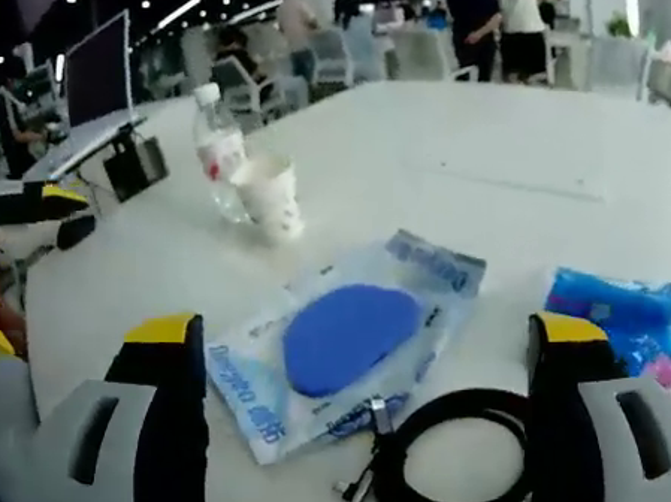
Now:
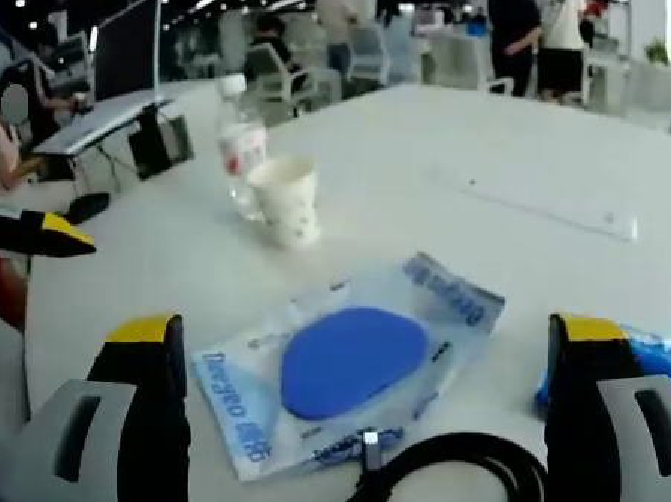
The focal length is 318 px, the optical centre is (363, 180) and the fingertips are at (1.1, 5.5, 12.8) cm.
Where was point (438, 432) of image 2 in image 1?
[442, 392]
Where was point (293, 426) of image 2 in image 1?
[303, 404]
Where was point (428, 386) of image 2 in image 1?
[425, 349]
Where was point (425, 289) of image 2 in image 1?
[409, 262]
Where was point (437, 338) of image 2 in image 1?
[427, 305]
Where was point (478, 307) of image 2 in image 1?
[462, 272]
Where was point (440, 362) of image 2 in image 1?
[433, 326]
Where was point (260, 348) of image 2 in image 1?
[261, 336]
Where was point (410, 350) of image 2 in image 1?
[402, 318]
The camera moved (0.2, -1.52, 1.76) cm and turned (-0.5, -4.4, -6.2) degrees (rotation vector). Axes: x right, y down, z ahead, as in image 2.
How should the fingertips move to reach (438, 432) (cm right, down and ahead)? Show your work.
Same point in image 1: (442, 392)
Lens distortion: too large to triangulate
Estimated depth ≈ 14.4 cm
Right of the camera ≈ 4.6 cm
Down from the camera ≈ 15.4 cm
From the fingertips = (right, down, depth) - fingertips = (4.6, 15.4, 14.4) - (1.1, 5.5, 12.8) = (3.5, 9.9, 1.6) cm
If I closed now, would that point be between the fingertips? no
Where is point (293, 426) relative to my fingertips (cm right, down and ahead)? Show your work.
Same point in image 1: (303, 404)
Lens distortion: too large to triangulate
Estimated depth ≈ 14.7 cm
Right of the camera ≈ -4.3 cm
Down from the camera ≈ 15.0 cm
From the fingertips = (right, down, depth) - fingertips = (-4.3, 15.0, 14.7) - (1.1, 5.5, 12.8) = (-5.4, 9.5, 1.9) cm
If I closed now, would that point be between the fingertips? no
